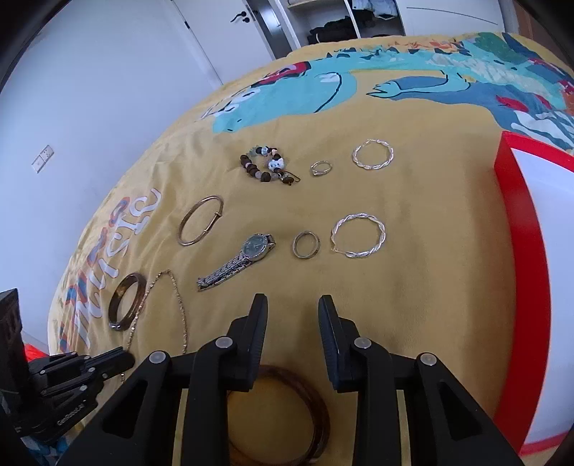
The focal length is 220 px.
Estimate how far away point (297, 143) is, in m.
0.237
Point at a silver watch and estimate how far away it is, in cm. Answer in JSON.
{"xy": [239, 262], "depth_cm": 17.4}
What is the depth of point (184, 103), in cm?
154.5
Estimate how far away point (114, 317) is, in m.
0.190
